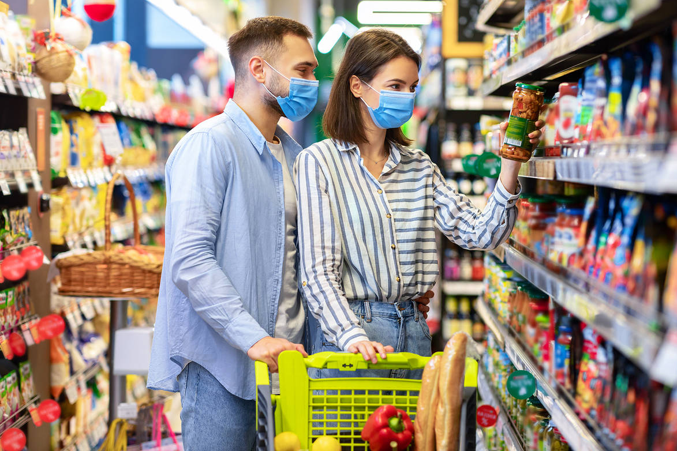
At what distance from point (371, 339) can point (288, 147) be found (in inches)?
32.0

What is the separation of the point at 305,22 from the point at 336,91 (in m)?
12.2

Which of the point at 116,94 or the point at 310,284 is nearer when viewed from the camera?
the point at 310,284

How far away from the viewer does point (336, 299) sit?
1.93m

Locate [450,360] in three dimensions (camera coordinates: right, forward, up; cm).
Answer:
(25, 156, -30)

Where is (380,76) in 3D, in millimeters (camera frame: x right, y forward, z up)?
(128, 2146, 459)

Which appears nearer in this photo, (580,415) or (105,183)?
(580,415)

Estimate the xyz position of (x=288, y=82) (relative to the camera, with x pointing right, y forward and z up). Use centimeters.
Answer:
(-16, 228, 47)

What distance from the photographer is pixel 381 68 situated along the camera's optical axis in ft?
7.02

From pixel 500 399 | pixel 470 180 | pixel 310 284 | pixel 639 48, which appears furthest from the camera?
pixel 470 180

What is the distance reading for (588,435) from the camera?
164cm

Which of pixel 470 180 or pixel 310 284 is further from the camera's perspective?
pixel 470 180

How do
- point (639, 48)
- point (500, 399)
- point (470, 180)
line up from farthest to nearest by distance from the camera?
point (470, 180) > point (500, 399) > point (639, 48)

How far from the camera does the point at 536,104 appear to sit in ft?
6.52

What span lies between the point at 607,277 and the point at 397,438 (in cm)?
61

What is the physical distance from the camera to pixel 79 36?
358cm

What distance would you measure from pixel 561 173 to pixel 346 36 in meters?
15.1

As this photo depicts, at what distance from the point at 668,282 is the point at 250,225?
4.05 ft

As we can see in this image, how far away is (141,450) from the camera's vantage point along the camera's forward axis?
3.28 m

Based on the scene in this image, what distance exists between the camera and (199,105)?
23.4ft

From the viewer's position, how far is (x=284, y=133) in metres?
2.51

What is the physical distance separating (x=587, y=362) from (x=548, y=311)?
497 mm

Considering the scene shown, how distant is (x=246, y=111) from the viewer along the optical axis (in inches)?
91.3
